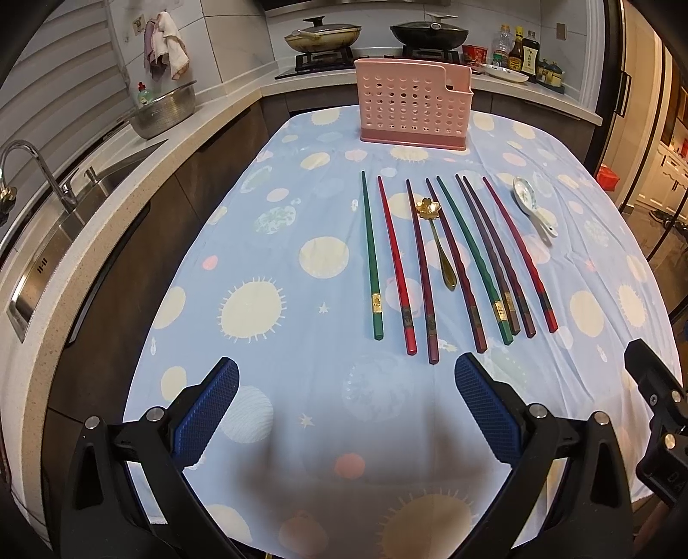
(1) Which is farther from the spot the photo was taken from, point [192, 220] or point [223, 231]? Reply in plain English.
Solution: In this photo, of point [192, 220] and point [223, 231], the more distant one is point [192, 220].
(2) Estimate the distance that separates point [149, 415] and point [305, 492]. Measure in inches. Reply in plain English.
Solution: In the real scene, point [149, 415] and point [305, 492] are separated by 5.2 inches, point to point.
(3) For this image, is point [305, 492] less than 4 inches away from the camera? Yes or no?
Solution: no
(4) Please give distance of point [192, 220] from point [305, 485]. Measure in inches. Reply in plain English.
Solution: The vector from point [192, 220] to point [305, 485] has a length of 22.6 inches.
(5) Estimate depth: point [385, 476]. Measure in inches. Reply in plain English.
Solution: The depth of point [385, 476] is 5.5 inches.
(6) Camera-to-point [305, 485] range in inches? Reply in plain English.
Solution: The camera sees point [305, 485] at a depth of 5.5 inches.
(7) nearer the camera? point [532, 139] or point [149, 415]
Reply in plain English.
Solution: The nearer to the camera, of point [532, 139] and point [149, 415], is point [149, 415].
